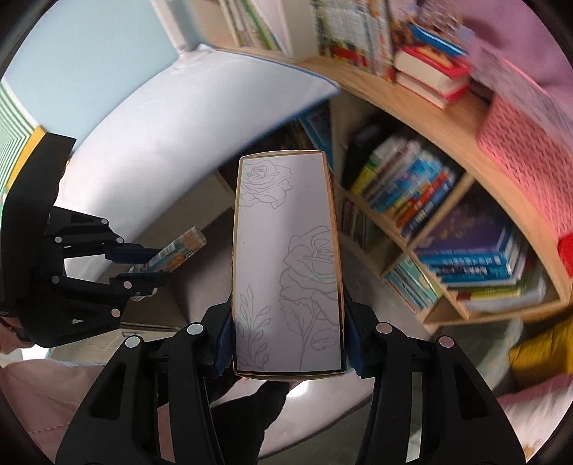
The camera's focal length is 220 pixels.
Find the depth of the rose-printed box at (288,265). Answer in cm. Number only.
9.0

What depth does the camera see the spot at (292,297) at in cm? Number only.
8.5

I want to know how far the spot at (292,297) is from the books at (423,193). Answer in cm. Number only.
41.3

